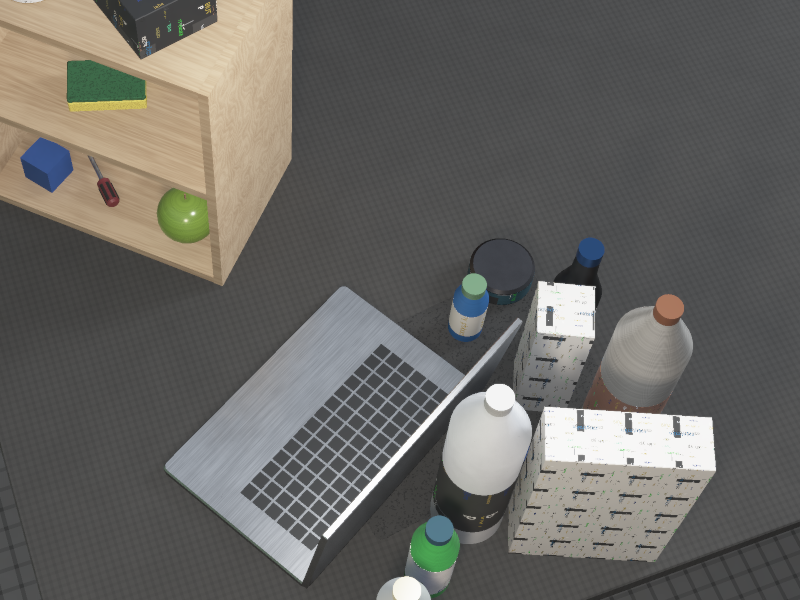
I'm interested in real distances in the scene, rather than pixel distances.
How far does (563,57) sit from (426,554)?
835mm

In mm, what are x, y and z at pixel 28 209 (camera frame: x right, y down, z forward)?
(-487, -119, 1877)

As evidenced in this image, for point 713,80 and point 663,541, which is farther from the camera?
point 713,80

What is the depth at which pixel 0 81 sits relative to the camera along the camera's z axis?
1728 millimetres

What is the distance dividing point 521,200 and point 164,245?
0.48 m

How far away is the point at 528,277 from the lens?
1842mm

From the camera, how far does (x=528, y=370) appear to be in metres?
1.69

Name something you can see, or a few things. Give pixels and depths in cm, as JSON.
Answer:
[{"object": "screwdriver", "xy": [105, 187], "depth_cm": 187.0}, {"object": "block", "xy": [47, 164], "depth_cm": 185.0}]

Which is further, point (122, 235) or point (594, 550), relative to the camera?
point (122, 235)

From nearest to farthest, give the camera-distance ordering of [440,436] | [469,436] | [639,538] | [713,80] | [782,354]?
[469,436]
[639,538]
[440,436]
[782,354]
[713,80]

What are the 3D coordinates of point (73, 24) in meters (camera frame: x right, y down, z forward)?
(-0.350, -0.295, 1.535)

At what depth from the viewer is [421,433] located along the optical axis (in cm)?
152.7

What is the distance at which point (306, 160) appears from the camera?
1.95 meters

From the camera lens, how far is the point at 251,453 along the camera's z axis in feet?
5.64

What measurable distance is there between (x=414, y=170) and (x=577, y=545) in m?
0.58

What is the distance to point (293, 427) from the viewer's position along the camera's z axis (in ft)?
5.71

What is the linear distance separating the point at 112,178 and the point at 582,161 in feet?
2.10

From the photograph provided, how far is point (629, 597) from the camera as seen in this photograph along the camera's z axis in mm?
2517
